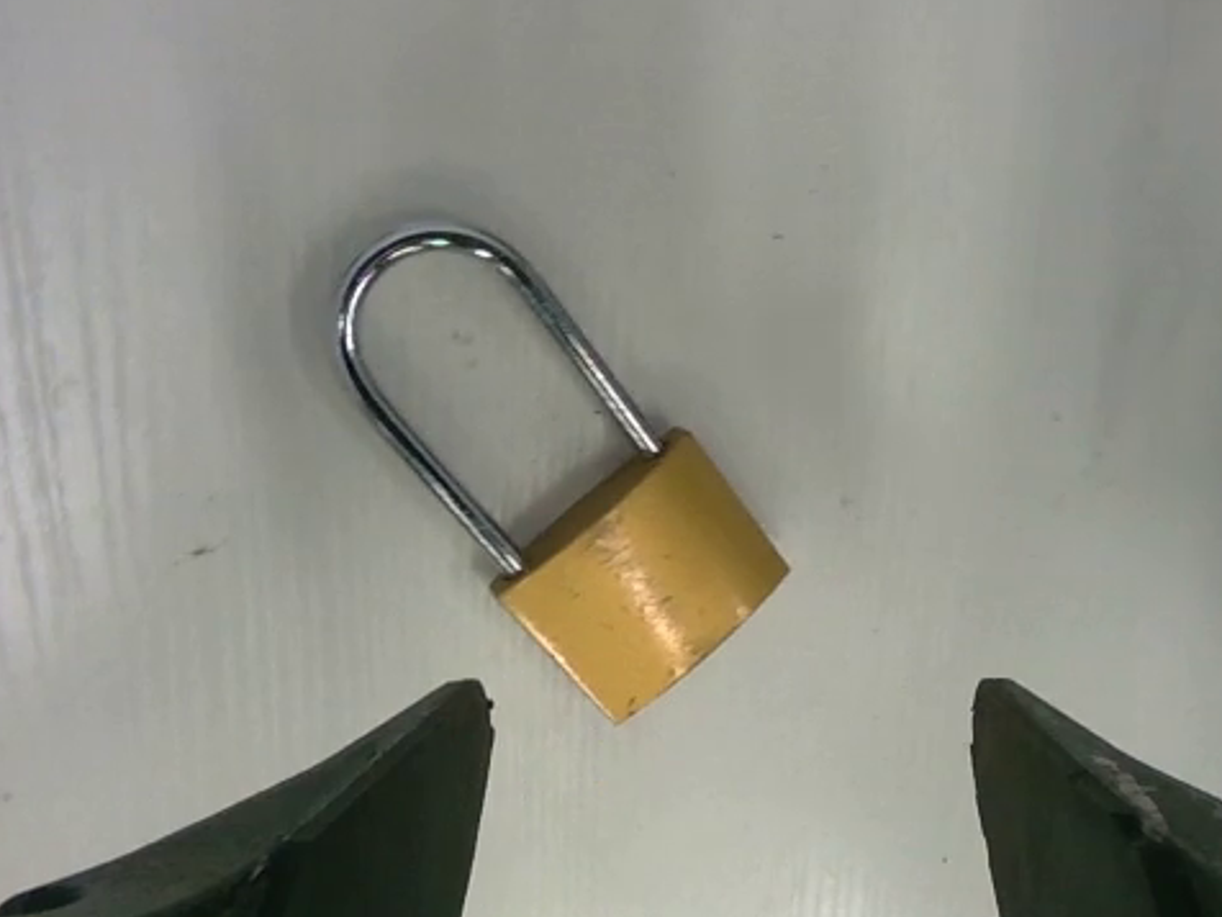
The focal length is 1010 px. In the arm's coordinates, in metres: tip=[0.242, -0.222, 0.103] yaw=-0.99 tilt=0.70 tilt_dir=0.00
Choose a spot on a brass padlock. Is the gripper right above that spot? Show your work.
Brass padlock: at (645, 579)
Spot straight below the gripper: (577, 561)
Error right in the picture: about 0.015 m
Error up in the picture: about -0.006 m
Picture right, in the arm's axes = (cos(yaw), sin(yaw)) = (cos(-0.99), sin(-0.99)) = (0.549, -0.836)
Picture up, in the arm's axes = (-sin(yaw), cos(yaw)) = (0.836, 0.549)
Move = error right * picture right + error up * picture up = 0.015 * (0.549, -0.836) + (-0.006) * (0.836, 0.549) = (0.003, -0.016) m
Target = tip + move = (0.242, -0.222) + (0.003, -0.016) = (0.245, -0.238) m
Length of the move = sqrt(0.003^2 + (-0.016)^2) = 0.016 m
Lined up (within 0.02 m)? 0.016 < 0.02, so yes
